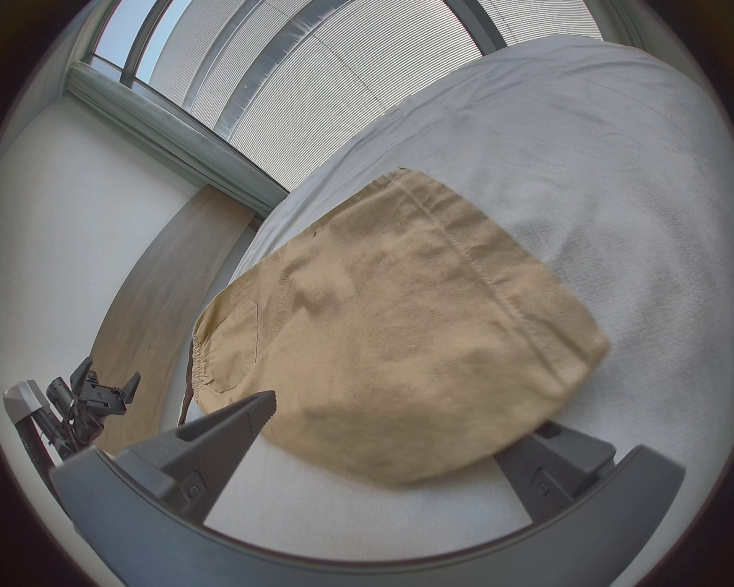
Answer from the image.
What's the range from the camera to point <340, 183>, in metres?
around 0.387 metres

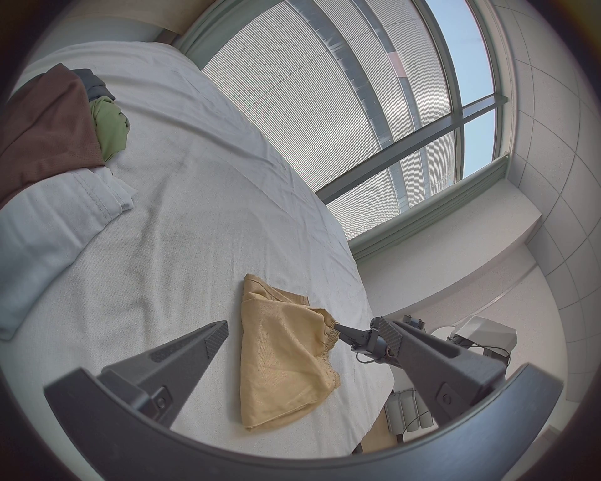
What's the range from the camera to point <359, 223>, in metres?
around 1.730 metres

